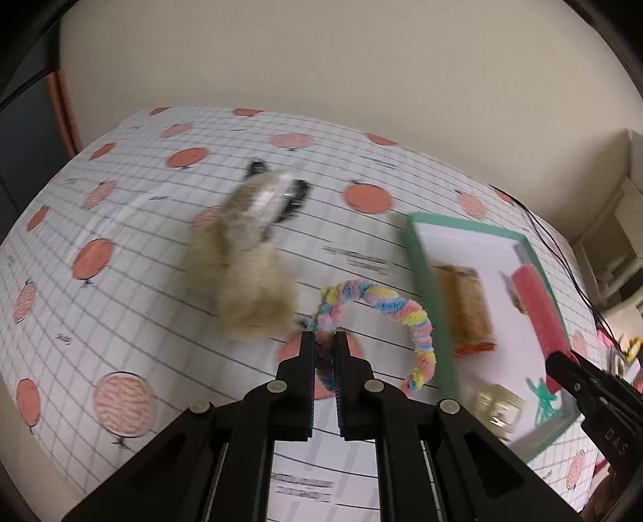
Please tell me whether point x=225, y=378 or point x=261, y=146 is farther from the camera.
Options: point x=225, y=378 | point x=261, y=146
point x=261, y=146
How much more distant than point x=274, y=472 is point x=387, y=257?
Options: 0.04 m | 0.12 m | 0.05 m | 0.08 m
0.12 m
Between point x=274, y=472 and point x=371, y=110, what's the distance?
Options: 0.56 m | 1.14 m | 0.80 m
0.56 m
